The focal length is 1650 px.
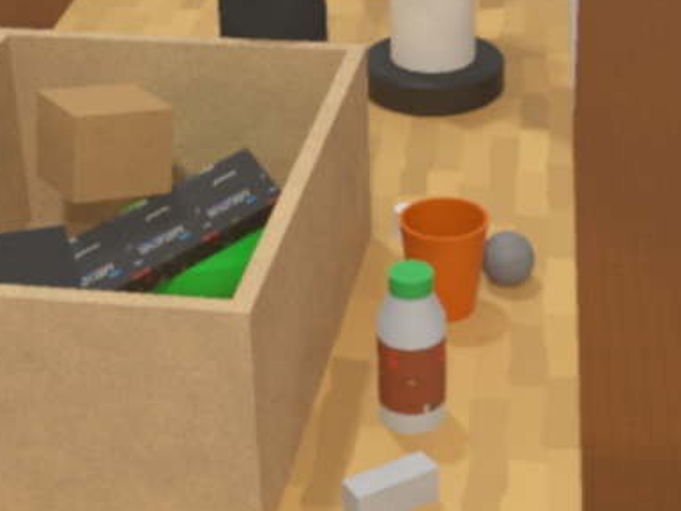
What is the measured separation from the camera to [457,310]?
123.5 cm

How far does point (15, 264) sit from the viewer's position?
1132 mm

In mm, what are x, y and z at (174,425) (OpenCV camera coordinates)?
(-98, 100, 986)

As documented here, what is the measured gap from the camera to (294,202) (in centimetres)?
105.2

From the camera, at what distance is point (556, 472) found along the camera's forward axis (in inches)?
42.44

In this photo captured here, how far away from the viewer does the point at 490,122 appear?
154.6cm

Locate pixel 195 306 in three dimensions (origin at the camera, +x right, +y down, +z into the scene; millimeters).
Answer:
(-82, 29, 945)

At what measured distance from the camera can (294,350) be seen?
3.524 feet

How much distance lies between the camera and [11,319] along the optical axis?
0.969m

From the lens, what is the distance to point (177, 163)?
4.418 feet

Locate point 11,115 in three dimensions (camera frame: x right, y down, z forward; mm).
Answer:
(-265, -113, 1337)

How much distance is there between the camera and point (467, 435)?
111.7 cm
